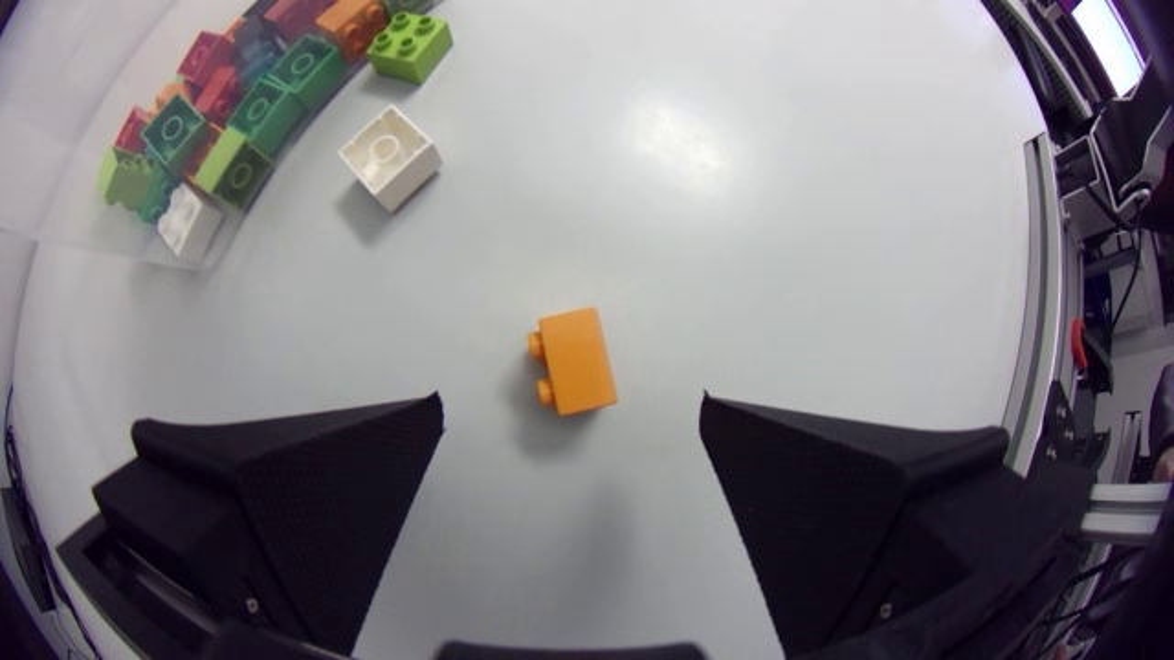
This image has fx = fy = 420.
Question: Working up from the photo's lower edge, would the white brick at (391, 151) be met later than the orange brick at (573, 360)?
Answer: yes

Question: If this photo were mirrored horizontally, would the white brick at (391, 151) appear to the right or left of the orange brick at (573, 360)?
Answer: right

